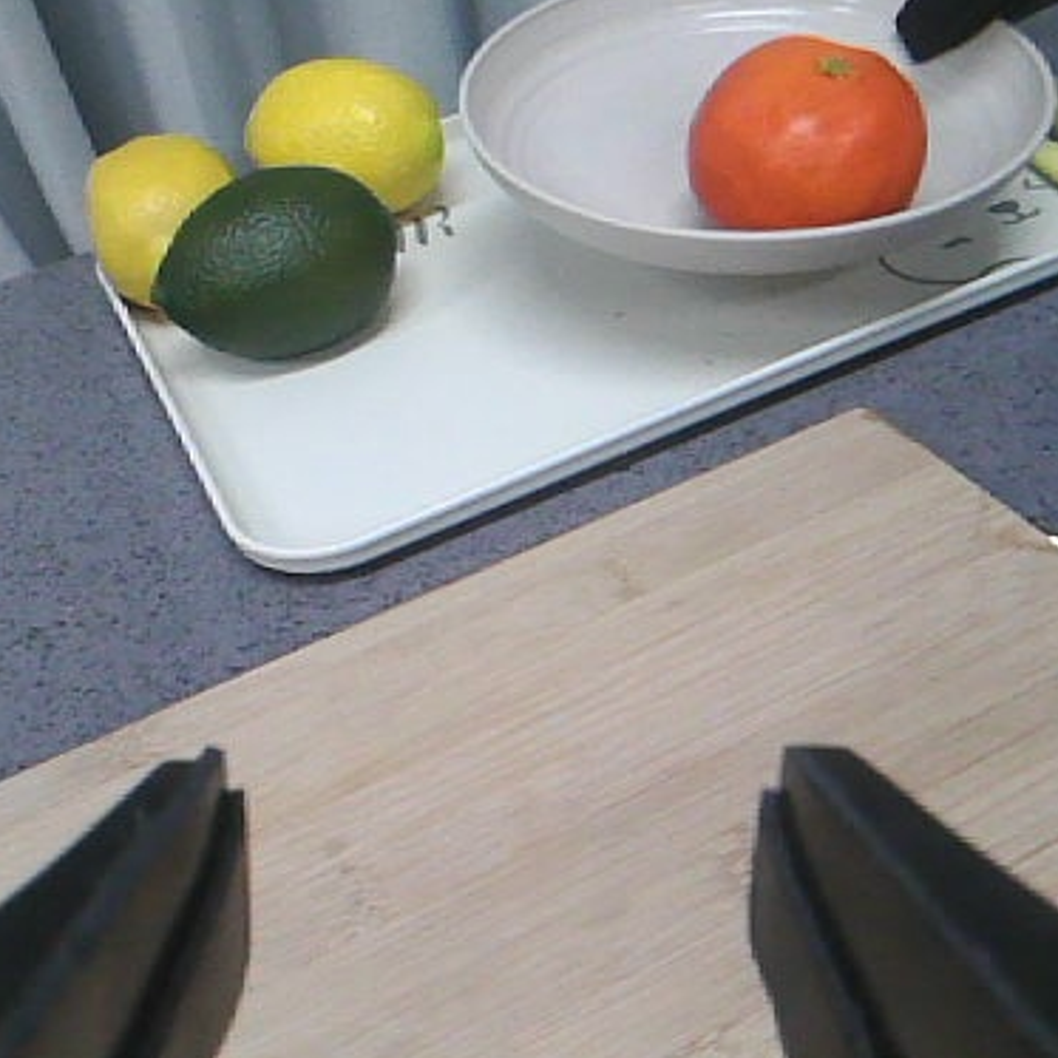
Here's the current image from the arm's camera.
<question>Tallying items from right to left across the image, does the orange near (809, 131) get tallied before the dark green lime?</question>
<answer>yes</answer>
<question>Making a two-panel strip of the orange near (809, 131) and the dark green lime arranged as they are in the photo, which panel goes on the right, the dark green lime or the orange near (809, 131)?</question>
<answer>the orange</answer>
